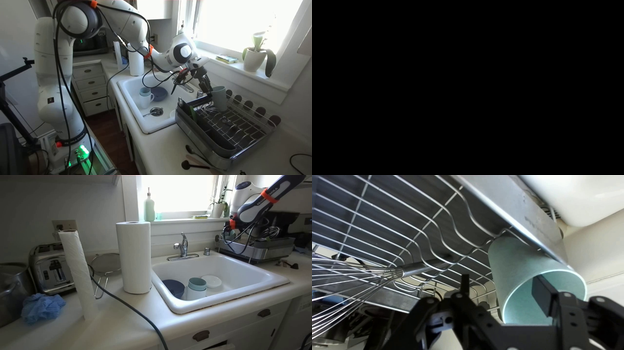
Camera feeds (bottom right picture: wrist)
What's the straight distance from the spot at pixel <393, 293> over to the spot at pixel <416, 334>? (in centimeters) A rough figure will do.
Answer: Approximately 33 centimeters
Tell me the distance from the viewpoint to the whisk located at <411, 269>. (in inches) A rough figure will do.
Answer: Approximately 11 inches
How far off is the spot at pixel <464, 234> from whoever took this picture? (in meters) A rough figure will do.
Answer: Approximately 0.28 meters
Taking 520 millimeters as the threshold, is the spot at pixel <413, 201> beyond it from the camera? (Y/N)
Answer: N
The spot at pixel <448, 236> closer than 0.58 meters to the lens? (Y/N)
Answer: Y
